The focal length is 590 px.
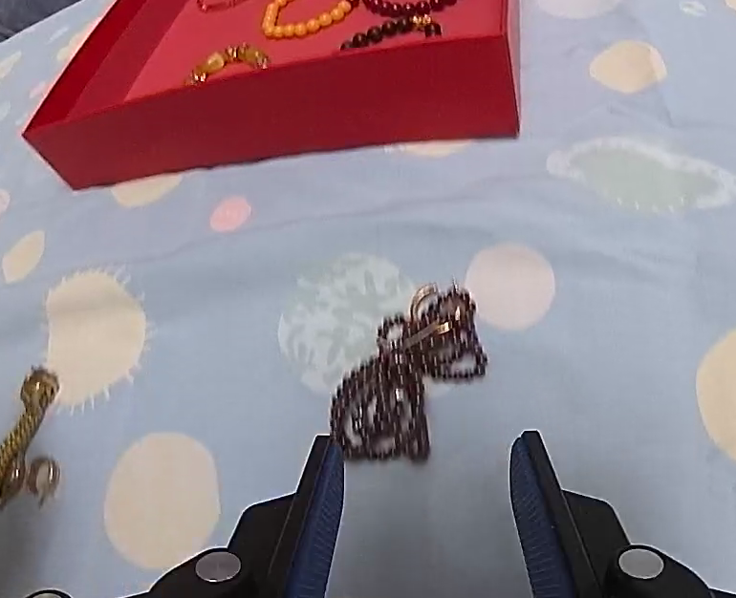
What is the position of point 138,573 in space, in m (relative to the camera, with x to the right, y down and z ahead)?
(-0.081, 0.093, 0.177)

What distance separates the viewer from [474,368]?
0.587 feet

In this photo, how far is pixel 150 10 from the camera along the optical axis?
34.7cm

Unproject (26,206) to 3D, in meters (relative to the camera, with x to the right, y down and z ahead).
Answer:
(-0.209, -0.056, 0.315)

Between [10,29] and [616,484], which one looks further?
[10,29]

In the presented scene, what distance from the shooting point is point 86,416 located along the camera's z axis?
218 millimetres

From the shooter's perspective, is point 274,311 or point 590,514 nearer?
point 590,514

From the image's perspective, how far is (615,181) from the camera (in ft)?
0.65

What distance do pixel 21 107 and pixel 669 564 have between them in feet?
1.64

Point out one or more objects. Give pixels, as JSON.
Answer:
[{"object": "dark bead necklace", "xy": [408, 373]}]

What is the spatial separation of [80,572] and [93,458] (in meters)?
0.04

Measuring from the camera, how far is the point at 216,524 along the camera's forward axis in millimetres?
178

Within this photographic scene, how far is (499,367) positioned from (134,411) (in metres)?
0.14

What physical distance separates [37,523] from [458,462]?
169mm

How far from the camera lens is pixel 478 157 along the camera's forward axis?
223mm

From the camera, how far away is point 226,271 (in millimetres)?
224

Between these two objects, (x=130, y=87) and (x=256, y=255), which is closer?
(x=256, y=255)

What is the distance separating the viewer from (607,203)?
0.637 feet
